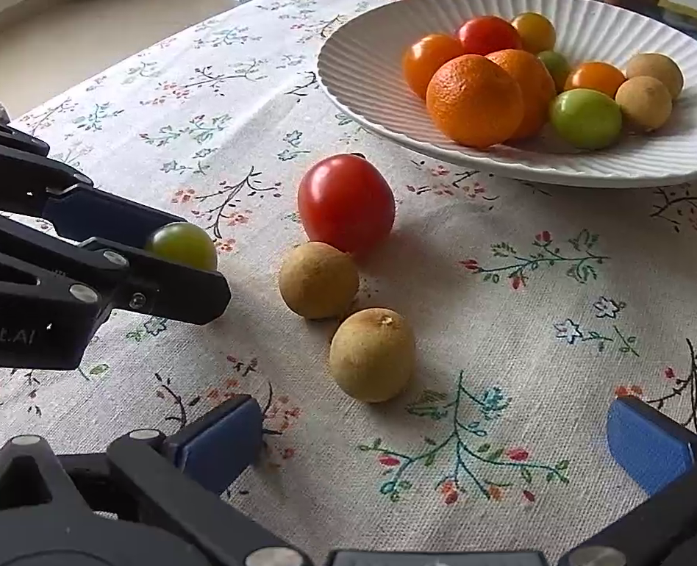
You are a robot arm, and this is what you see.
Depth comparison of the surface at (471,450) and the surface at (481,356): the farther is the surface at (481,356).
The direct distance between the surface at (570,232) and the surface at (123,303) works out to 0.156 m.
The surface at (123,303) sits 0.142 m from the camera.
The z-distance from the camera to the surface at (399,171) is 0.227 m.
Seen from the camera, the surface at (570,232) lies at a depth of 0.193 m.
